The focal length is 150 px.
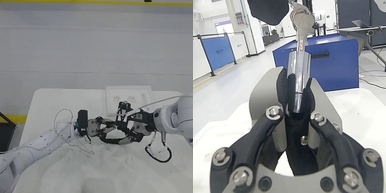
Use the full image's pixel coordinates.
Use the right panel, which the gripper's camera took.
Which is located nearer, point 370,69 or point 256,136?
point 256,136

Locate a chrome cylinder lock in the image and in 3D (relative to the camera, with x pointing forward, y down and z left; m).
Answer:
(299, 70), at (0.122, -0.022, -0.008)

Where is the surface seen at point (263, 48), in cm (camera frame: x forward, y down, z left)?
(683.9, -230.0, 123.9)

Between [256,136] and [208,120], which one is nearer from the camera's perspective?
[256,136]

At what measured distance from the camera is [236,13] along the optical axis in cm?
565.7

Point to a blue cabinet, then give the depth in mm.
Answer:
[324, 61], 672 mm

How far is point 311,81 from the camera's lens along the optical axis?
0.406 ft

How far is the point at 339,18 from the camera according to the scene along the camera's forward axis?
365.6cm

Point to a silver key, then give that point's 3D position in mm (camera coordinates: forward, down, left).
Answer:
(303,23), at (137, -72, -13)

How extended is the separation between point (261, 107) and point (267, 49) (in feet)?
24.254

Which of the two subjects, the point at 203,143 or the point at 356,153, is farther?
the point at 203,143

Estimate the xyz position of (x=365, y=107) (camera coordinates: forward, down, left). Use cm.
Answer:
(50.0, 4.0, -26.9)

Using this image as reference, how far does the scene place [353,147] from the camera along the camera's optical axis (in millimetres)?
79

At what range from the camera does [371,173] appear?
0.217ft

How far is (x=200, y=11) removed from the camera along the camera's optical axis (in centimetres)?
627.9

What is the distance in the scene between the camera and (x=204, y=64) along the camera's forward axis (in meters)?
3.977

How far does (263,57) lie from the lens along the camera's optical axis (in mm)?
5600

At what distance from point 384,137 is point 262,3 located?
0.404 metres

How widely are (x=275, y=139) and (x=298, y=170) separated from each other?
0.037 metres

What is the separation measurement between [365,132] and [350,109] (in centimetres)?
12.5
